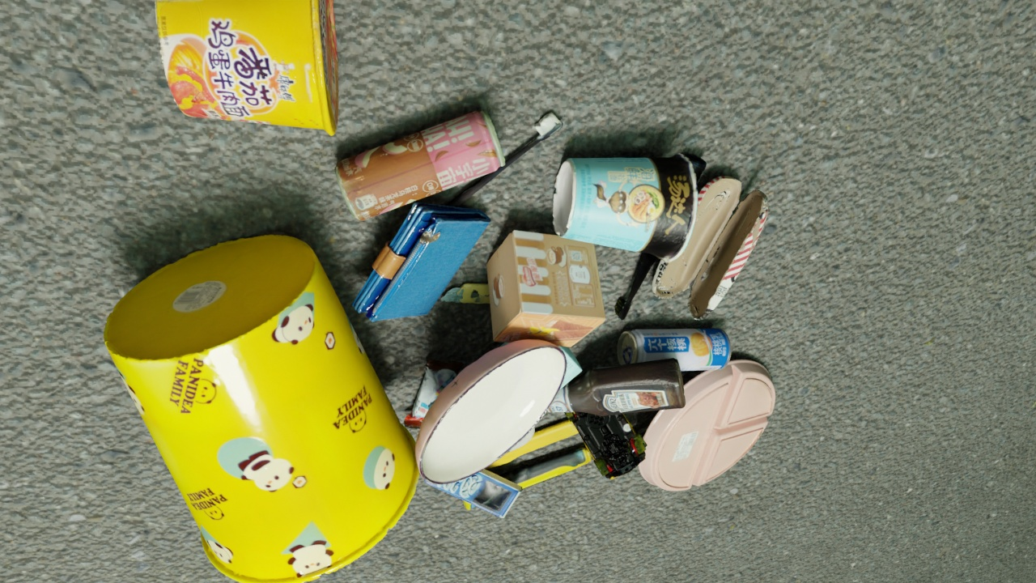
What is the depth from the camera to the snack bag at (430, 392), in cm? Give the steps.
Edge pixels: (454, 362), (407, 427)
Physical size parallel to the image plane ≈ 9.5 cm
Size in pixels = sqrt((454 - 407)^2 + (427 - 362)^2) = 80 px
Focal length ≈ 740 px
Depth = focal length * physical size / size in pixels = 740 * 9.5 / 80 = 87.9 cm
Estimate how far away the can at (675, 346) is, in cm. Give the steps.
Edge pixels: (616, 350), (730, 350)
Physical size parallel to the image plane ≈ 14.2 cm
Size in pixels = 730 - 616 = 114 px
Depth = focal length * physical size / size in pixels = 740 * 14.2 / 114 = 92.2 cm
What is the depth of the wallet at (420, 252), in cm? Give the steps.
Edge pixels: (454, 206), (377, 321)
Physical size parallel to the image plane ≈ 13.7 cm
Size in pixels = sqrt((454 - 377)^2 + (321 - 206)^2) = 138 px
Depth = focal length * physical size / size in pixels = 740 * 13.7 / 138 = 73.5 cm
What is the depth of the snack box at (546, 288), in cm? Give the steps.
Edge pixels: (488, 288), (600, 288)
Physical size parallel to the image plane ≈ 11.7 cm
Size in pixels = 600 - 488 = 112 px
Depth = focal length * physical size / size in pixels = 740 * 11.7 / 112 = 77.3 cm
